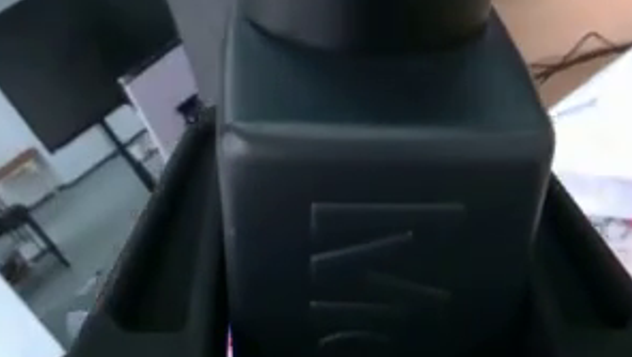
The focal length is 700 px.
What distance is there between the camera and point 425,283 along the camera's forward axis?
0.08 meters

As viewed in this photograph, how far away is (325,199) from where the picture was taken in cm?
7.4

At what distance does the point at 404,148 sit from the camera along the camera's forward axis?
2.82 inches

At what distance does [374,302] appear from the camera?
8.3 centimetres

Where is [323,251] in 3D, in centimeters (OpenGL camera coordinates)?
(0.1, -0.8, -7.8)

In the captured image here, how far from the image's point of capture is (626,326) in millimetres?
82

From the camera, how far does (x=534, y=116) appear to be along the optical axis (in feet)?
0.24

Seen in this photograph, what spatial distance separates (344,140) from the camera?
7.1 cm

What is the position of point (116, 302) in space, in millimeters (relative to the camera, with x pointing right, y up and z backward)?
(-24, -15, -82)

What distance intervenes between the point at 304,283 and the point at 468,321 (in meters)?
0.02

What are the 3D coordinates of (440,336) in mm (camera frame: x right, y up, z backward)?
(15, -20, -87)

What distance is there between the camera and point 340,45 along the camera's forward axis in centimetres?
8.0

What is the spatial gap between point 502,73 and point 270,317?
40 millimetres

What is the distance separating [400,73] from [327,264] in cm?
2.3

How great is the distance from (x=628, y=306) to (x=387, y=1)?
0.05 metres

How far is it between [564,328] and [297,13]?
4.7 centimetres

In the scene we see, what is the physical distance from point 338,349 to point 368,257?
0.051 feet

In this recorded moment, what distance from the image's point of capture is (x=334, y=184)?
73mm
